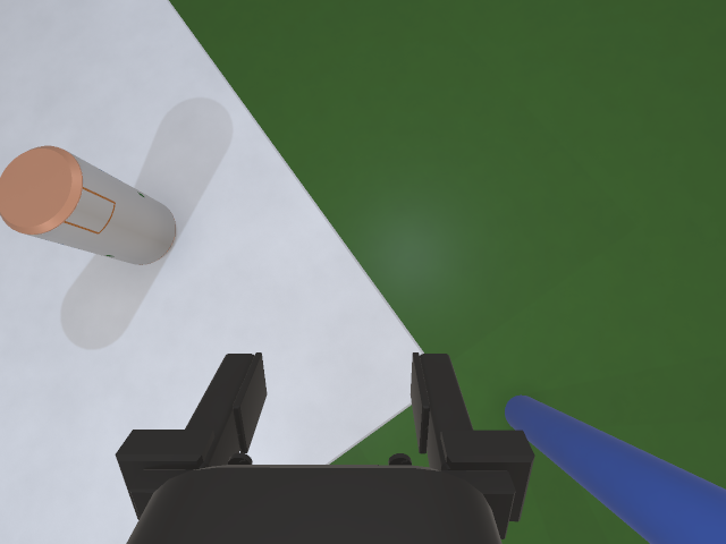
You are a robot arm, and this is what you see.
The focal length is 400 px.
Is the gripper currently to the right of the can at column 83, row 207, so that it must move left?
yep

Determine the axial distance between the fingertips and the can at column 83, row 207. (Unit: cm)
approx. 16.2 cm

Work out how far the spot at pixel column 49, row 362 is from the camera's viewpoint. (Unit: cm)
approx. 38.4 cm

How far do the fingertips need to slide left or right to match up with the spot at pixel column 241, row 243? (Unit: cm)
11.1 cm to the left

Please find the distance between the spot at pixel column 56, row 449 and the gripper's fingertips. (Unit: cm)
approx. 38.4 cm

